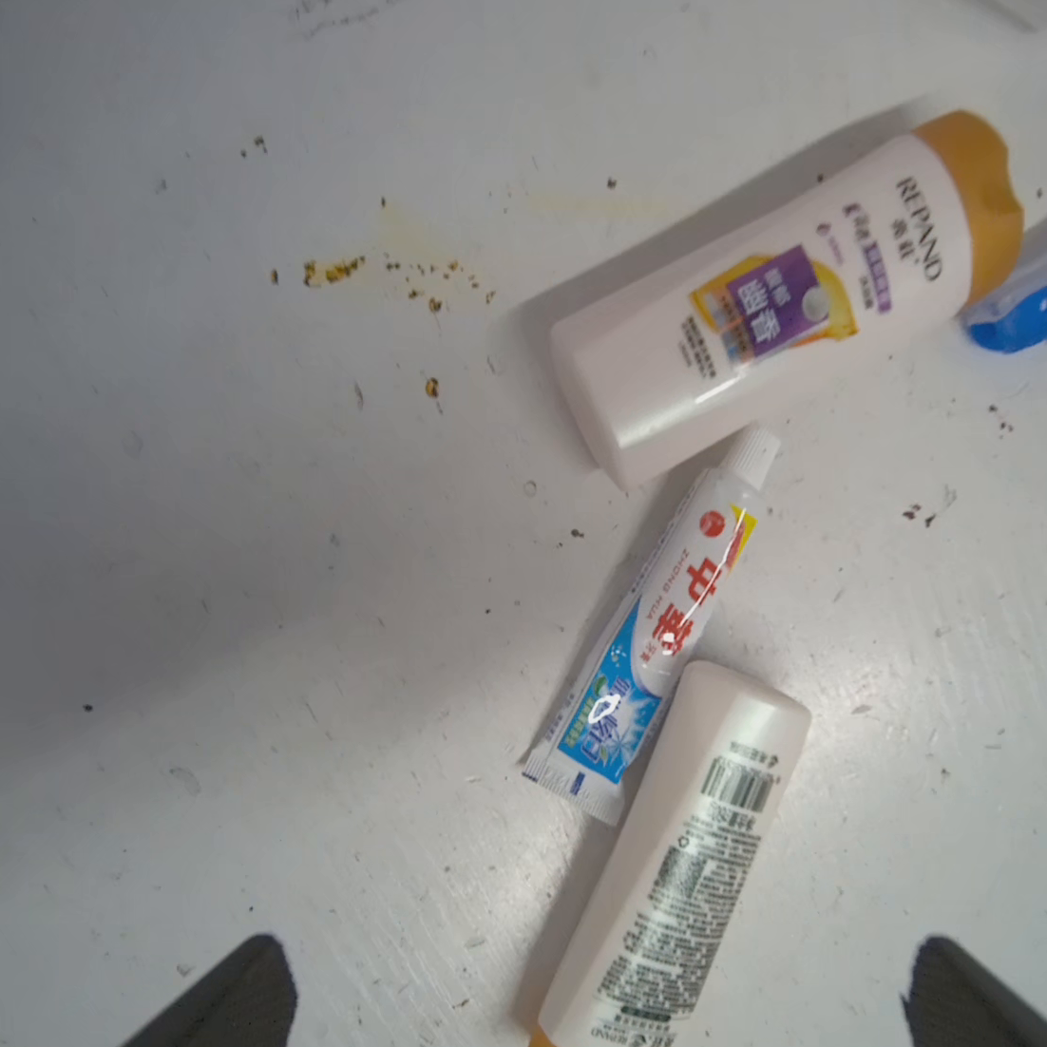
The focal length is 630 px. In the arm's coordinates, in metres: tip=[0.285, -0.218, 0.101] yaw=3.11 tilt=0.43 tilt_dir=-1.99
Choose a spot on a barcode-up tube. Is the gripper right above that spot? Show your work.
Barcode-up tube: at (669, 889)
Going straight down, the gripper lands at: (521, 763)
Error right in the picture ~ 0.036 m
Error up in the picture ~ -0.026 m
Picture right, in the arm's axes = (cos(yaw), sin(yaw)) = (cos(3.11), sin(3.11)) = (-1.000, 0.032)
Picture up, in the arm's axes = (-sin(yaw), cos(yaw)) = (-0.032, -1.000)
Move = error right * picture right + error up * picture up = 0.036 * (-1.000, 0.032) + (-0.026) * (-0.032, -1.000) = (-0.035, 0.027) m
Goal = tip + move = (0.285, -0.218) + (-0.035, 0.027) = (0.250, -0.191) m
Distance to move = sqrt((-0.035)**2 + 0.027**2) = 0.044 m
Lined up (within 0.02 m)? 0.044 >= 0.02, so no
